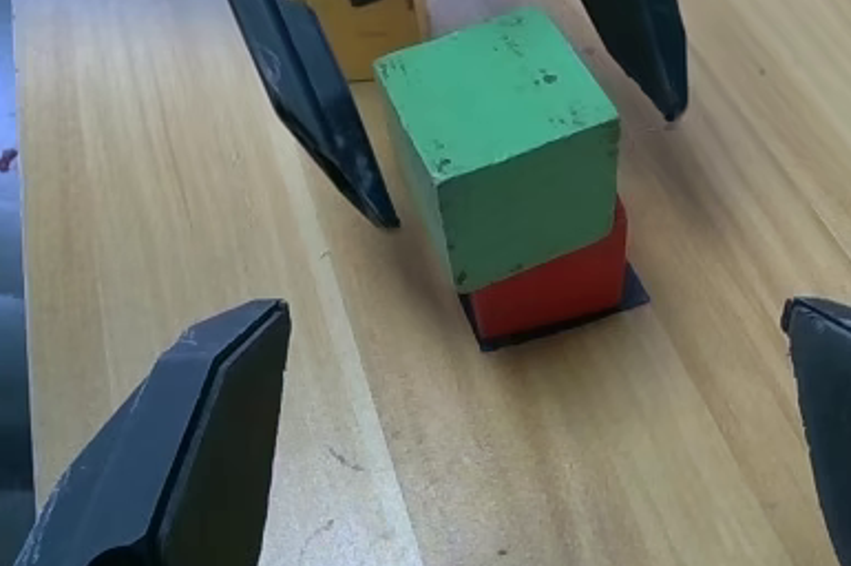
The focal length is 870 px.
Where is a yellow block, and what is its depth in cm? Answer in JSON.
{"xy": [392, 23], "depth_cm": 28.4}
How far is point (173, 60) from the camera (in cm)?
31.4
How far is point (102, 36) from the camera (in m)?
0.32
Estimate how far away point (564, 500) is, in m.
0.21
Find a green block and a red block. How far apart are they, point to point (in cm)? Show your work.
Green block: at (505, 122), depth ~ 17.9 cm
Red block: at (578, 286), depth ~ 23.0 cm
Gap across the image ~ 4.0 cm
Depth gap = 23.0 - 17.9 = 5.1 cm
Distance = sqrt(gap across the image**2 + depth gap**2) = sqrt(4.0**2 + 5.1**2) = 6.5 cm
